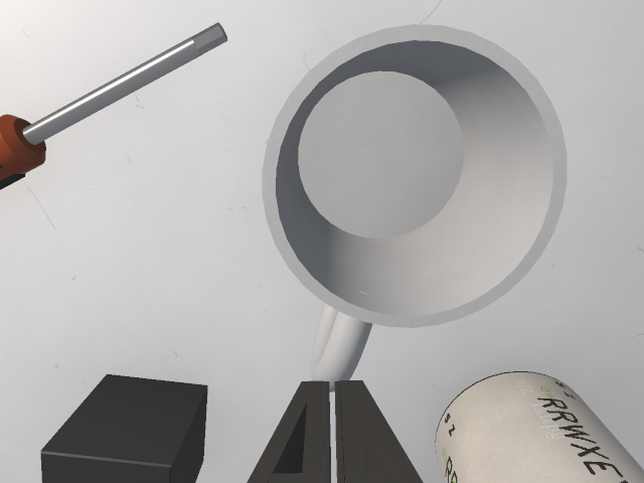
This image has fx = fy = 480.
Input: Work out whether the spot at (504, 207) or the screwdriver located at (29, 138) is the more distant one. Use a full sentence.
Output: Out of the spot at (504, 207) and the screwdriver located at (29, 138), the one further from the camera is the screwdriver located at (29, 138).
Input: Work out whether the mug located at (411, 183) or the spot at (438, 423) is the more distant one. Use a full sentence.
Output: Out of the mug located at (411, 183) and the spot at (438, 423), the one further from the camera is the spot at (438, 423).
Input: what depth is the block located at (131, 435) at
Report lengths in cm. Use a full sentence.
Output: The distance between the lens and the block located at (131, 435) is 16.8 cm.
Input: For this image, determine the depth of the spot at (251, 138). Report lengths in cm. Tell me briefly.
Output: The spot at (251, 138) sits 17.7 cm from the camera.
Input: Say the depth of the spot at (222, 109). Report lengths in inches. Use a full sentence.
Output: The spot at (222, 109) has a depth from the camera of 6.9 in.
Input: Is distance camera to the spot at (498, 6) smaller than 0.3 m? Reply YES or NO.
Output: YES.
